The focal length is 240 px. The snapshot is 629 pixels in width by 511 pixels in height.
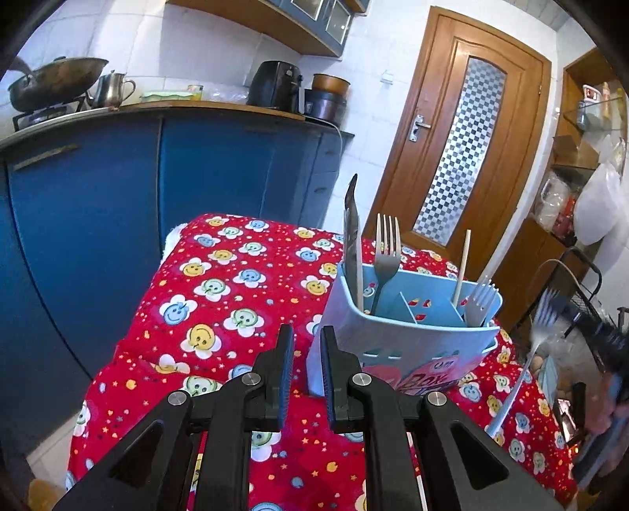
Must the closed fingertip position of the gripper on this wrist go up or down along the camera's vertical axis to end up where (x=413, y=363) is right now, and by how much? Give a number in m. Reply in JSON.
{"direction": "down", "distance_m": 0.037}

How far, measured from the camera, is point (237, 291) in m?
0.276

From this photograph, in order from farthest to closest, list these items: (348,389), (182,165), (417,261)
(182,165) → (417,261) → (348,389)

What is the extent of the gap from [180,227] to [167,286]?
0.258 m

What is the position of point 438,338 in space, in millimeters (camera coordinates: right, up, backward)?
(90, -48, -147)

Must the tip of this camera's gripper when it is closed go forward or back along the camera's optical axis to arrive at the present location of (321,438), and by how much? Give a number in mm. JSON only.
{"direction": "forward", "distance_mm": 29}

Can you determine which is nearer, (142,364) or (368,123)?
(142,364)

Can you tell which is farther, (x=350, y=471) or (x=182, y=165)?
(x=182, y=165)

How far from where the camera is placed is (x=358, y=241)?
163 mm

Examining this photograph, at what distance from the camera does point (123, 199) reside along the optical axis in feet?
1.361

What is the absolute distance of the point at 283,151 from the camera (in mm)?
884

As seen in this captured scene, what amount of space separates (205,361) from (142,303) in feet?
0.334

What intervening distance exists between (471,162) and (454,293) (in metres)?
1.375

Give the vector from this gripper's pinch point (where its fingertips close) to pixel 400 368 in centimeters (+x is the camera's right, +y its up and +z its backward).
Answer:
(7.0, -4.1, -3.6)

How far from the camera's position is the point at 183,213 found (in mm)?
610

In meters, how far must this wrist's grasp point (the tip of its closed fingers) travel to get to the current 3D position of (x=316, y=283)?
0.200

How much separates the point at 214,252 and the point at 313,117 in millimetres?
1194

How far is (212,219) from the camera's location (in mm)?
407

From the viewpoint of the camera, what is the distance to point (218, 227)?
0.391 metres

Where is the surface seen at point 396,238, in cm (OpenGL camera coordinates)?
(7.1, 2.5, -18.7)

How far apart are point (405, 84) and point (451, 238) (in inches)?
39.91

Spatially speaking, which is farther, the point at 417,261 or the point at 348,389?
the point at 417,261

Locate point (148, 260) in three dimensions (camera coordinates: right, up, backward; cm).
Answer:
(-44.4, 2.3, -56.4)

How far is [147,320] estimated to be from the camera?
0.206m

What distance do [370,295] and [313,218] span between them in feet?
4.502

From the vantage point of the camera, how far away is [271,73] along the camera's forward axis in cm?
85.5

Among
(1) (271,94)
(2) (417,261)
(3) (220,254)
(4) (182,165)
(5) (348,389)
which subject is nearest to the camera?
(5) (348,389)
